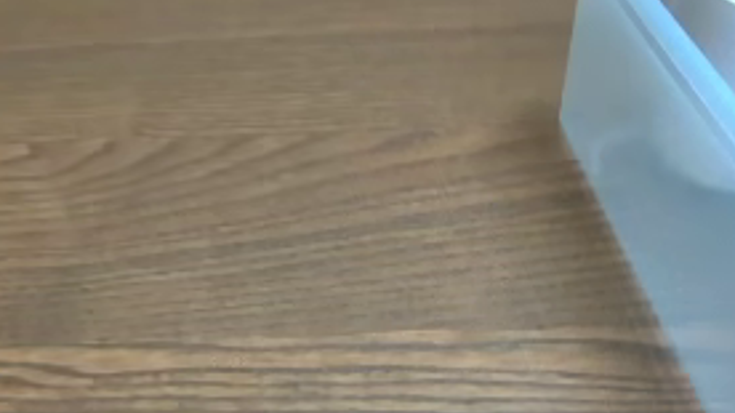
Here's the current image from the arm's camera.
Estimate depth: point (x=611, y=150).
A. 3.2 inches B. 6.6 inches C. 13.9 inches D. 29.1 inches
C.
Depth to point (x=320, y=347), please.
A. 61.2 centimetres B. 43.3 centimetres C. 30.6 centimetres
C.
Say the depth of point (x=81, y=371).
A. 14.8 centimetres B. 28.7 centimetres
B.
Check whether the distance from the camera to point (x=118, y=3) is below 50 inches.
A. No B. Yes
B.
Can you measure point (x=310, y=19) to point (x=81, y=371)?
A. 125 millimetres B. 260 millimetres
B.
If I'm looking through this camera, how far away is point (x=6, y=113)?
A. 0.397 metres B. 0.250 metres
A.
